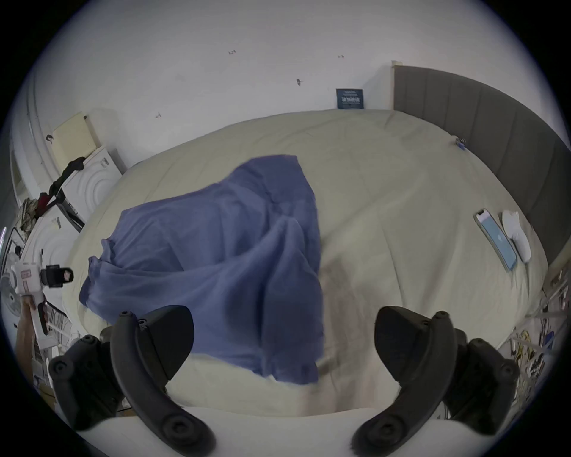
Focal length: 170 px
- i need the depth for the spot at pixel (352, 357)
Use millimeters. Number only.
= 137
- Say whether the spot at pixel (343, 355) is located less than 59 mm from the camera that shot this.
= no
- the depth at the spot at pixel (152, 127)? Use millimeters. Number only.
= 846
- From where the camera stands, is the spot at pixel (273, 143) or the spot at pixel (369, 198) closer?
= spot at pixel (369, 198)
- So is the spot at pixel (309, 369) further from the camera than 90 mm, would you say?
= yes
